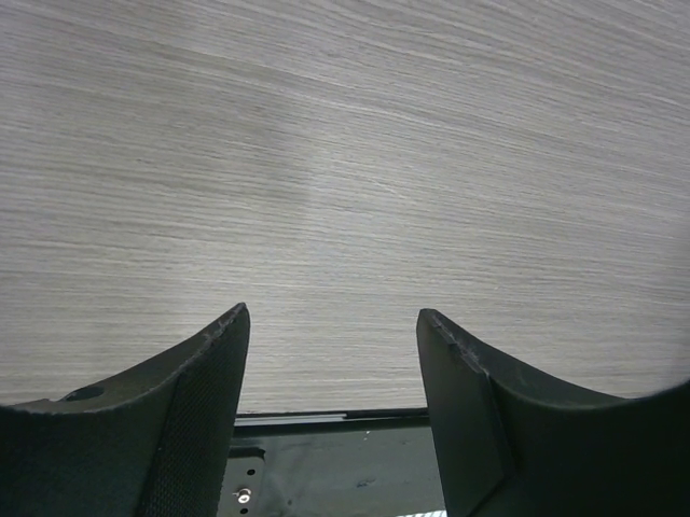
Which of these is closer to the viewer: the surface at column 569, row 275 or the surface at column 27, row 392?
surface at column 27, row 392
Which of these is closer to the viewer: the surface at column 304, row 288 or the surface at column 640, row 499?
surface at column 640, row 499
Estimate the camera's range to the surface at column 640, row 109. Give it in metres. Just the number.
0.315
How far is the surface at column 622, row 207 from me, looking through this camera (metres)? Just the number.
0.346
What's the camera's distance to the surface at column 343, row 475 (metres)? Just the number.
0.359
